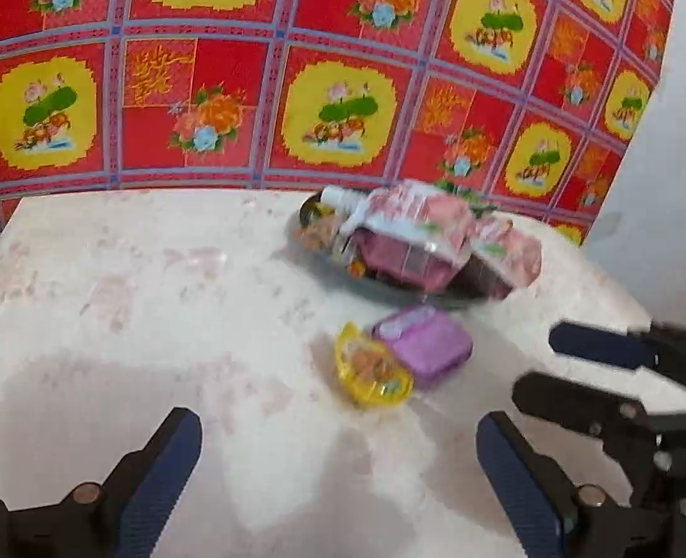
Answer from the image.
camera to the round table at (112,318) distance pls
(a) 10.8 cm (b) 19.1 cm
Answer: b
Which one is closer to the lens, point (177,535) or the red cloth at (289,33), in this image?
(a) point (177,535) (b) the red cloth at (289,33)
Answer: a
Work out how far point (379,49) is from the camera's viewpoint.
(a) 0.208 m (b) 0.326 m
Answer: b
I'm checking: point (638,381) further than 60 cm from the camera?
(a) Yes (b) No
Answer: b
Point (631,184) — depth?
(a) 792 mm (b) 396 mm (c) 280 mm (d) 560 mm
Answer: d
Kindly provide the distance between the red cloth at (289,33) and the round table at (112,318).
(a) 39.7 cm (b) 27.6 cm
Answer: b
